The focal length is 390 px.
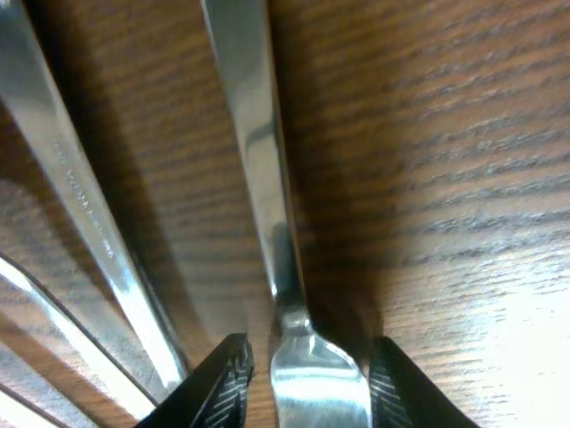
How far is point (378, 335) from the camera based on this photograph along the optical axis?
3.80 inches

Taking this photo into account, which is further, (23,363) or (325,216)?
(23,363)

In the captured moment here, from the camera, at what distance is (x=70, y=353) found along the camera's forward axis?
4.83 inches

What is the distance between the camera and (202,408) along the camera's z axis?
0.200 feet

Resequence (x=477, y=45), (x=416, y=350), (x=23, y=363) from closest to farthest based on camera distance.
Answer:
(x=477, y=45), (x=416, y=350), (x=23, y=363)

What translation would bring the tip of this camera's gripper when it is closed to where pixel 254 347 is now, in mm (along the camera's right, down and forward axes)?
(-13, 2, 11)

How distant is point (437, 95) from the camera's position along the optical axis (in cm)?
7.7

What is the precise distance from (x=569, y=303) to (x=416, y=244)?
0.121 feet

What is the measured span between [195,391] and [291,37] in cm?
7.0

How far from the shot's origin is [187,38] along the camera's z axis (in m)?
0.085

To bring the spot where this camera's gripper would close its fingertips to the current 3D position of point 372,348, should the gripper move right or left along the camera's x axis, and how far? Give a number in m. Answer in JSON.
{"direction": "right", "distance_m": 0.017}

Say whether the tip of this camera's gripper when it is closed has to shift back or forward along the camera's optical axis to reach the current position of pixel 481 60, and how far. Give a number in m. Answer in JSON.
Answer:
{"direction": "back", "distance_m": 0.022}

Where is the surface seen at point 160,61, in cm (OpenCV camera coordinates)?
(-2.8, -3.4, 8.7)

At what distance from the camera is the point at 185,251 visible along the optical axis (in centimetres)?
10.1

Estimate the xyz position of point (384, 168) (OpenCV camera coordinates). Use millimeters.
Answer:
(22, -10, 84)

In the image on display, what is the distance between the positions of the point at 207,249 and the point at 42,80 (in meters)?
0.055

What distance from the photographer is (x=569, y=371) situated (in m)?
0.088

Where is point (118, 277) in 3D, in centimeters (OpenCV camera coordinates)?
(-4.5, 1.7, 10.7)

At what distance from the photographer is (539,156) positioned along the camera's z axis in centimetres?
7.5

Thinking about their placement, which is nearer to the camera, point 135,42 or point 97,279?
point 135,42

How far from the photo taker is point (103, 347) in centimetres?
11.9

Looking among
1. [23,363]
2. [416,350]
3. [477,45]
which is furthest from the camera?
[23,363]

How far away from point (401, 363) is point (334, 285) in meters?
0.026

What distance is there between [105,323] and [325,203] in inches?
2.99

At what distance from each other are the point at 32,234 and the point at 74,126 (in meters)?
0.036

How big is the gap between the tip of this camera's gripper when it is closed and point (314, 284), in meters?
0.017

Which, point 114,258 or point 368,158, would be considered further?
point 114,258
